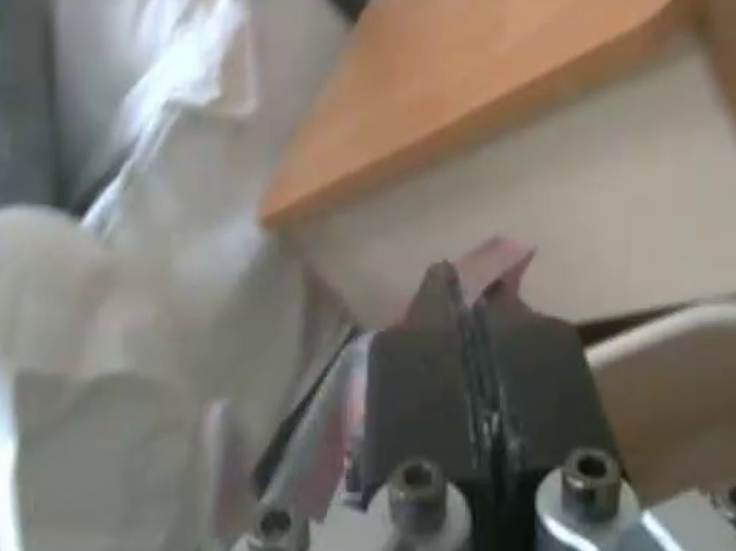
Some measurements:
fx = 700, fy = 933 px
Find which of the spot at pixel <352, 166> and the spot at pixel <146, 143> lies farther from the camera.
Answer: The spot at pixel <146, 143>
What's the range from the camera to the spot at pixel <355, 98>?
Answer: 57.9cm
what depth is the spot at pixel <163, 478> at
Answer: 57.0cm
Tell me how far it is between the spot at pixel <355, 98> and the spot at pixel <198, 438>.
Answer: 25.3cm
Which one is less deep in the scene, the spot at pixel <198, 438> or the spot at pixel <573, 238>?
Answer: The spot at pixel <573, 238>
Less than 20cm between the lens and the spot at pixel <651, 146>? True or false?
Answer: False
